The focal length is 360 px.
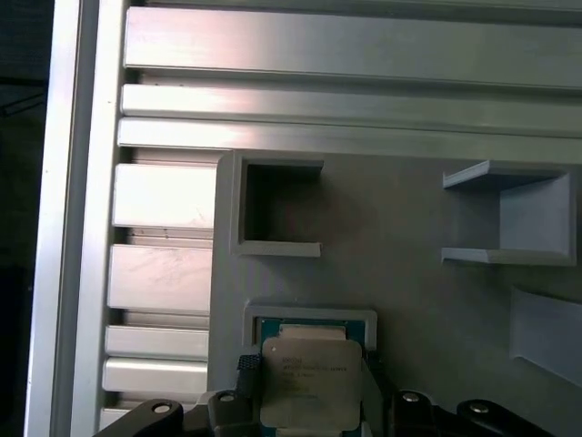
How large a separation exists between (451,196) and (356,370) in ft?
0.30

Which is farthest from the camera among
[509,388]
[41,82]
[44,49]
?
[44,49]

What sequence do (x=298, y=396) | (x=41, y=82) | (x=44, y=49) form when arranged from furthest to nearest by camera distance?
(x=44, y=49)
(x=41, y=82)
(x=298, y=396)

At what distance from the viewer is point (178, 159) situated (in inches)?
7.11

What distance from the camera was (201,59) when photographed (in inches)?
7.07

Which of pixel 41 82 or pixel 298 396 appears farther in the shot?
pixel 41 82

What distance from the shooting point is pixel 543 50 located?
17.9 cm

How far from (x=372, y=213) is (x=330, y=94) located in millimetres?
63

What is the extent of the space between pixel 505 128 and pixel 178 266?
17.6 centimetres

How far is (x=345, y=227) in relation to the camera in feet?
0.56

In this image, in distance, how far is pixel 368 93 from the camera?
18.0cm

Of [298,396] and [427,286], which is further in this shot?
[427,286]

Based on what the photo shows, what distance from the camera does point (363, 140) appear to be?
17.8 cm

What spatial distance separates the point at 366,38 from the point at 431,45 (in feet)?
0.11

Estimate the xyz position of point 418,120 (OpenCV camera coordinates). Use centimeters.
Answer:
(6.4, -5.1, 17.9)

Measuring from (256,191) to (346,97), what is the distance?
6.8cm

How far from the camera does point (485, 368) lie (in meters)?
0.17

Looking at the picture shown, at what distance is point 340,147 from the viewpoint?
7.02 inches

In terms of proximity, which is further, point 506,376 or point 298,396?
point 506,376

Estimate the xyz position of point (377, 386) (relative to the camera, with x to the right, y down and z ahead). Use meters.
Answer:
(0.030, 0.055, 0.120)

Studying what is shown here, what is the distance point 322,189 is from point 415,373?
0.315 feet

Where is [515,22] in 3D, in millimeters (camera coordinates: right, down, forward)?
(115, -101, 181)

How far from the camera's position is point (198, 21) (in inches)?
7.10
